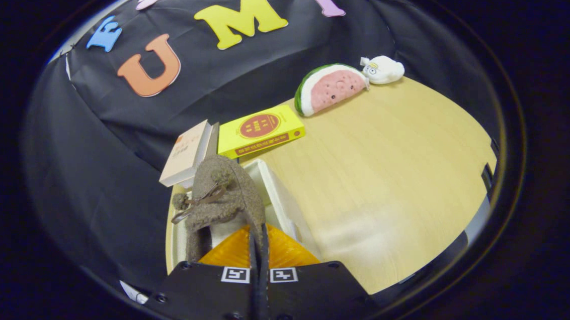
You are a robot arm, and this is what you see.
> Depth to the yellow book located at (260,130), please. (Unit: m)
~0.49 m.
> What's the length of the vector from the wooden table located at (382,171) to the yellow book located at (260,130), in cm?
~36 cm.
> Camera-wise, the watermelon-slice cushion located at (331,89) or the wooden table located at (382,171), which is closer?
The wooden table.
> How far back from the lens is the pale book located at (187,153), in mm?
~478 mm.
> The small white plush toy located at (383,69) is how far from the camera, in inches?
~16 in.
